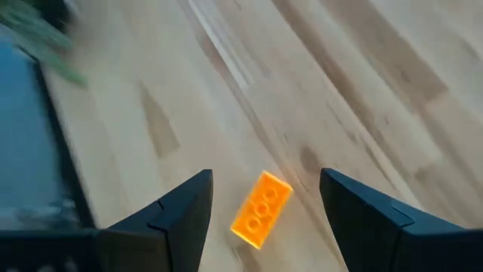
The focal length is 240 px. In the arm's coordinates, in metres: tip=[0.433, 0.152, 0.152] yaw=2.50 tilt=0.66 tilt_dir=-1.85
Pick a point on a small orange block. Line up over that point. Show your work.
Small orange block: pixel (260, 210)
Spot straight below the gripper: (295, 190)
Error right in the picture ≈ -0.032 m
Error up in the picture ≈ -0.019 m
Picture right, in the arm's axes = (cos(yaw), sin(yaw)) = (cos(2.50), sin(2.50)) = (-0.801, 0.598)
Picture up, in the arm's axes = (-sin(yaw), cos(yaw)) = (-0.598, -0.801)
Move = error right * picture right + error up * picture up = -0.032 * (-0.801, 0.598) + (-0.019) * (-0.598, -0.801) = (0.037, -0.004) m
Goal = tip + move = (0.433, 0.152) + (0.037, -0.004) = (0.470, 0.148) m
Distance to move = sqrt(0.037^2 + (-0.004)^2) = 0.037 m
Lined up before the move (within 0.02 m)? 0.037 >= 0.02, so no
